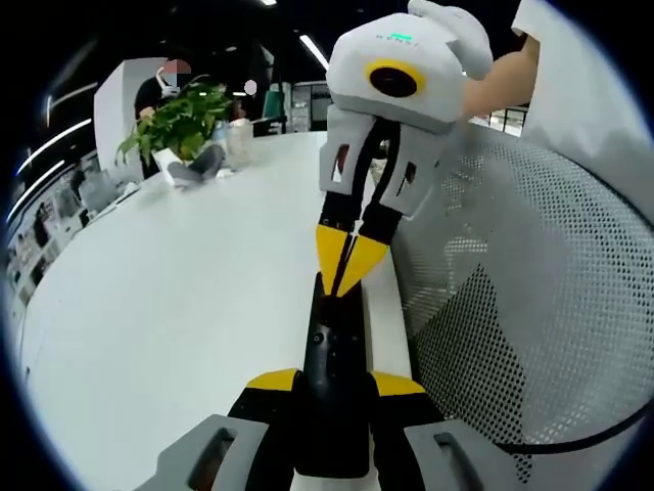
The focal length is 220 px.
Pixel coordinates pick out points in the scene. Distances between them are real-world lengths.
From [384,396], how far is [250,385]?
5.9 cm

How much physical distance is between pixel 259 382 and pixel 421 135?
163mm

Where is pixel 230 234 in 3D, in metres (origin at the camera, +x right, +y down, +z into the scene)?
(-0.138, -0.036, 0.252)

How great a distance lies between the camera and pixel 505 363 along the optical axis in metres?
0.106

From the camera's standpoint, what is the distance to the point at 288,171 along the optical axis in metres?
0.464

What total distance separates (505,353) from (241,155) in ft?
2.145

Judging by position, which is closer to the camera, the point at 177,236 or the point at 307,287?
the point at 307,287

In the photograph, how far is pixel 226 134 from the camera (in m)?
0.459

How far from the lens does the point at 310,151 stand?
25.29 inches

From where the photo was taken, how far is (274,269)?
20.2 centimetres

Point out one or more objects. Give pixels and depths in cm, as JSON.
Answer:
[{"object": "remote control", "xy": [332, 384], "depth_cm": 10.6}]

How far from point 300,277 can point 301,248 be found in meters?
0.046

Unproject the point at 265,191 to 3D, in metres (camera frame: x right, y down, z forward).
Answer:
(-0.132, -0.129, 0.362)

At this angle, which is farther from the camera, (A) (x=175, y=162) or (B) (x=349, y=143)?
(A) (x=175, y=162)

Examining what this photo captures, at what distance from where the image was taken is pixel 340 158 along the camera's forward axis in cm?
12.8

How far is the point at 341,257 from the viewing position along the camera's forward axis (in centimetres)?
14.0

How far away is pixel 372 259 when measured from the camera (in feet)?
0.439

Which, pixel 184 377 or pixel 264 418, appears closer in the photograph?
pixel 264 418
